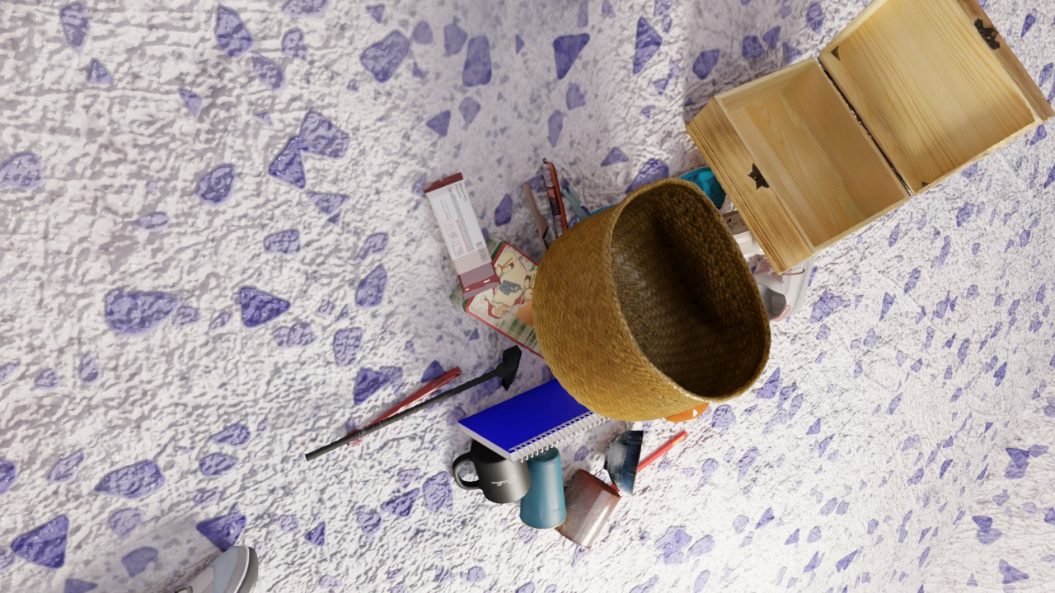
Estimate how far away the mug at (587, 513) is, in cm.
131.5
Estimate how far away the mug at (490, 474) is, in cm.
115.9
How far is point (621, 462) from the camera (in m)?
1.29
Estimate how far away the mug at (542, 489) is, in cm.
123.5
